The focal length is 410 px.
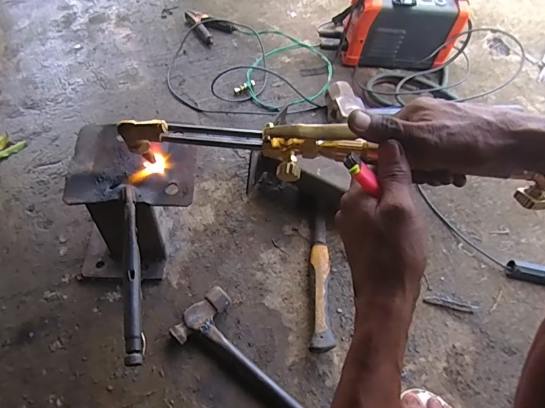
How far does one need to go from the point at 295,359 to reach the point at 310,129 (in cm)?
39.3

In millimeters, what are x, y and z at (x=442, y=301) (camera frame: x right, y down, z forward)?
(277, 160, 694)

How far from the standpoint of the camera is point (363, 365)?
0.984ft

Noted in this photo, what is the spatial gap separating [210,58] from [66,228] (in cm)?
53.5

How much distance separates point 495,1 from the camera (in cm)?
129.9

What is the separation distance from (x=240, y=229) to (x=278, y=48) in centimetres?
51.7

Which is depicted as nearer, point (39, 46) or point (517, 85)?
point (39, 46)

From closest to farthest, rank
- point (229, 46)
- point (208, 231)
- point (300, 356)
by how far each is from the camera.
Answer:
point (300, 356), point (208, 231), point (229, 46)

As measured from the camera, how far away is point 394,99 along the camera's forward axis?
3.077ft

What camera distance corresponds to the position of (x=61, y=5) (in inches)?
41.42

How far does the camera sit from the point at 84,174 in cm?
50.2

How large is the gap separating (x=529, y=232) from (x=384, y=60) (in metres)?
0.494

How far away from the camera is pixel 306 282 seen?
701 millimetres

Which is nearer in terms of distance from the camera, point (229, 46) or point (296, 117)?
point (296, 117)

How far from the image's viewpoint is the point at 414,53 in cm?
99.3

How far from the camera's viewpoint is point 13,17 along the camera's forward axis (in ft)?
3.303

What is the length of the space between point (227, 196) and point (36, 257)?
1.170 feet

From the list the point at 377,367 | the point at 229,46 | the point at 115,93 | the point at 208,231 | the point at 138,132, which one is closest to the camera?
the point at 377,367

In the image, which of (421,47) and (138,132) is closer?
(138,132)

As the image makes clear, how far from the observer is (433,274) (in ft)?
2.377

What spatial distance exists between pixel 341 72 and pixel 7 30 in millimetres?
840

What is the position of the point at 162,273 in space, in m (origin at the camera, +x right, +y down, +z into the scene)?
(-0.188, 0.118, 0.678)

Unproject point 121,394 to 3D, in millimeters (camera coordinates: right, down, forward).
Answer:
(-220, 278, 573)
